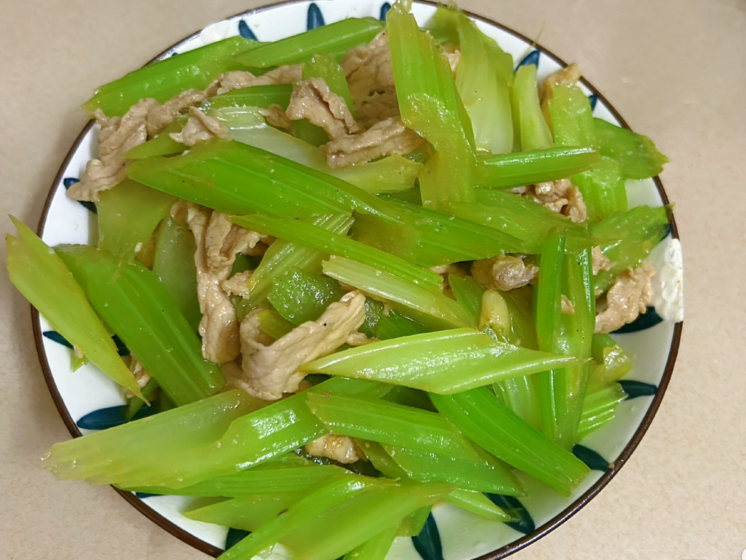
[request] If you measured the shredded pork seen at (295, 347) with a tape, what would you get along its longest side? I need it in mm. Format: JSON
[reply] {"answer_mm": 45}
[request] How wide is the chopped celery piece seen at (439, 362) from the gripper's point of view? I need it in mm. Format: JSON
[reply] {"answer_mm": 18}
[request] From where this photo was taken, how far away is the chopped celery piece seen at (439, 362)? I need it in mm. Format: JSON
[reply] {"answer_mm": 239}
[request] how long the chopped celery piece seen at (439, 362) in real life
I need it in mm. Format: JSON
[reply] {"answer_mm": 84}
